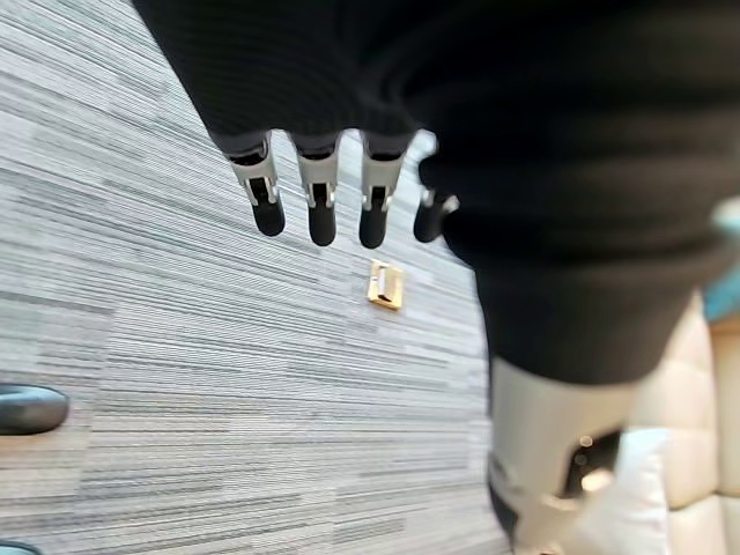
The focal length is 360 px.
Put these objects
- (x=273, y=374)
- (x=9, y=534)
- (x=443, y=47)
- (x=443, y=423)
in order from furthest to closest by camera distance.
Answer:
1. (x=443, y=423)
2. (x=273, y=374)
3. (x=9, y=534)
4. (x=443, y=47)

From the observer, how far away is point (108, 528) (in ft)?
1.791

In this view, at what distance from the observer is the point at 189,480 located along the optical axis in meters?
0.623

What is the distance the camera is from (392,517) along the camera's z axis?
0.886 m

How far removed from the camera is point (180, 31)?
0.066 metres

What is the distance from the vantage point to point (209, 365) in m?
0.660

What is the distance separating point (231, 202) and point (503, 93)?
0.743 meters

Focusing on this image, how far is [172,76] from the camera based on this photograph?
66.6cm

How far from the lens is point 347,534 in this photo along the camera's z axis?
805mm

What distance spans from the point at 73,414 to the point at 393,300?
66.1 centimetres

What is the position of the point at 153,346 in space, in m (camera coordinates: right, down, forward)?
(-0.375, 0.080, 0.607)

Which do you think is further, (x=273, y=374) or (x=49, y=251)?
(x=273, y=374)

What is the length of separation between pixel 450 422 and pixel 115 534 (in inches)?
30.91

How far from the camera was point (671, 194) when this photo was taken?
4.6 centimetres

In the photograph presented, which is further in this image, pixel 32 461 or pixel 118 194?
pixel 118 194

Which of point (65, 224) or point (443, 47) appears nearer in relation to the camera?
point (443, 47)

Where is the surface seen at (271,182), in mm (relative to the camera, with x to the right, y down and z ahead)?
(-45, -49, 154)

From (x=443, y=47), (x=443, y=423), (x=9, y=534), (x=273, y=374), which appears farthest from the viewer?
(x=443, y=423)

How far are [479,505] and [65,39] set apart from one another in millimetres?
1410

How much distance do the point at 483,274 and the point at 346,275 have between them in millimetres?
808

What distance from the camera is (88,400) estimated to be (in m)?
0.547

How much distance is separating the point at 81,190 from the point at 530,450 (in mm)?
725

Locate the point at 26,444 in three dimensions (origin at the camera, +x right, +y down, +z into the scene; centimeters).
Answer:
(-48.8, 20.3, 49.8)
